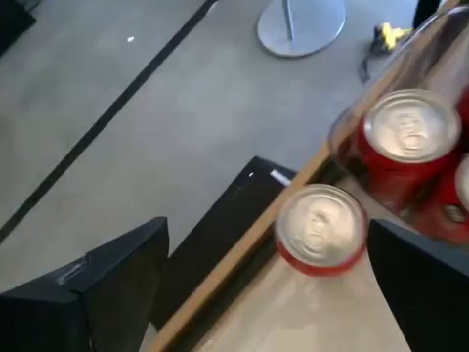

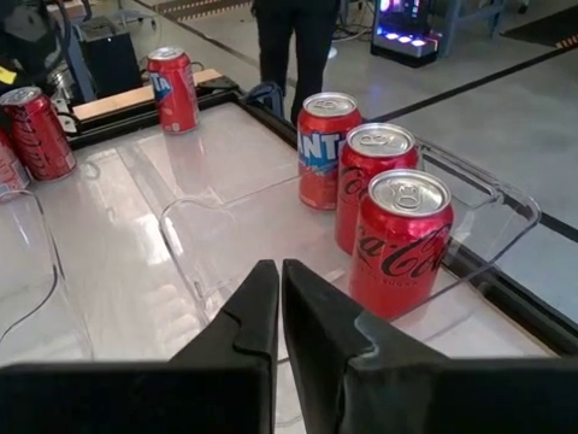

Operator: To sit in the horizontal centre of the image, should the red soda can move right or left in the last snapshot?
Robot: right
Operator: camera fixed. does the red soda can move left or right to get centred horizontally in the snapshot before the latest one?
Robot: left
